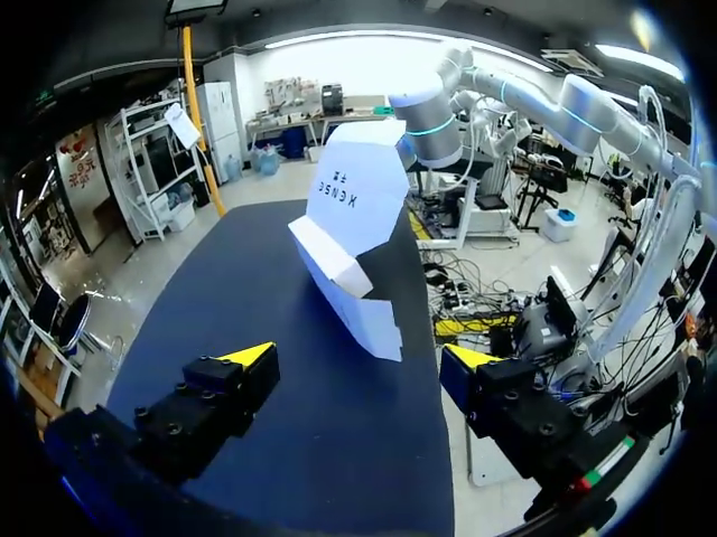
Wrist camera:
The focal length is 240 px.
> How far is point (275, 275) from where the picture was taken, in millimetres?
520 millimetres
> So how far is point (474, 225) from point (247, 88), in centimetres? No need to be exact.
485 centimetres
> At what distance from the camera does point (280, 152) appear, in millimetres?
4077 millimetres
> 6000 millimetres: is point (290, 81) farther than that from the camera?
no
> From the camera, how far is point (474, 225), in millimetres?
1727 millimetres
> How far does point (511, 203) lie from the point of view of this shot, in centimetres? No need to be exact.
180 centimetres
